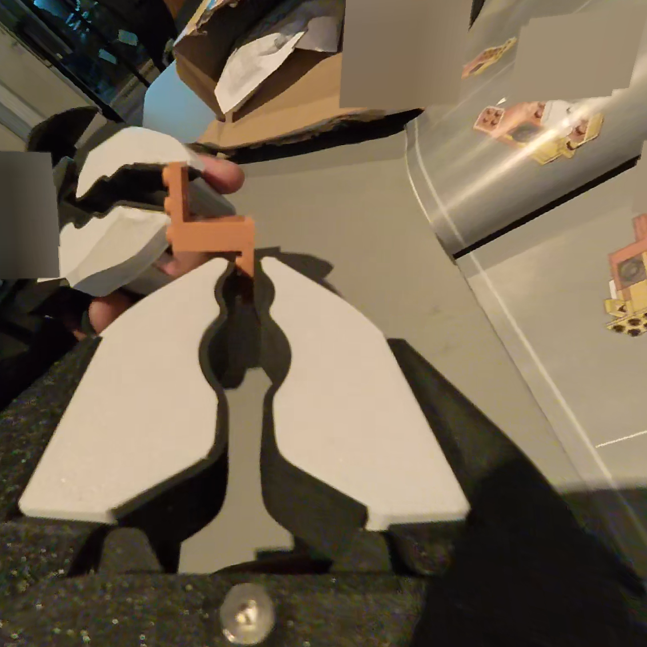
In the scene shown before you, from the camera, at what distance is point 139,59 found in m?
4.220

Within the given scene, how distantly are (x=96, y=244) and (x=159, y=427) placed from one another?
98 millimetres

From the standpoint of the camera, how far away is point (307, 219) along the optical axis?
0.301 m

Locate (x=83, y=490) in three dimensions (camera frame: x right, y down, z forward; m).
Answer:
(-0.035, 0.024, 0.062)

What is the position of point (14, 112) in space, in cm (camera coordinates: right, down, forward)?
(-198.6, -136.0, 257.3)

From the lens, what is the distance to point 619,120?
0.597ft

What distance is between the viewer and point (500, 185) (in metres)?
0.197

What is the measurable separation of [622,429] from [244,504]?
6.11 inches

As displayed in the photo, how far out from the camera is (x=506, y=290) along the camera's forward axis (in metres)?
0.203

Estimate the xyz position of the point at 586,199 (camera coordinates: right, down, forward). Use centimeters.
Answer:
(10.1, -5.1, 20.2)

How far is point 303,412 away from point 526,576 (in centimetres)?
3.6

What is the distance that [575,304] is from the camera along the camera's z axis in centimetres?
18.6

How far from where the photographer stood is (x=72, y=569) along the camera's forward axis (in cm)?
5.4

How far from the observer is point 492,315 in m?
0.201

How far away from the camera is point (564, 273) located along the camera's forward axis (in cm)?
19.4
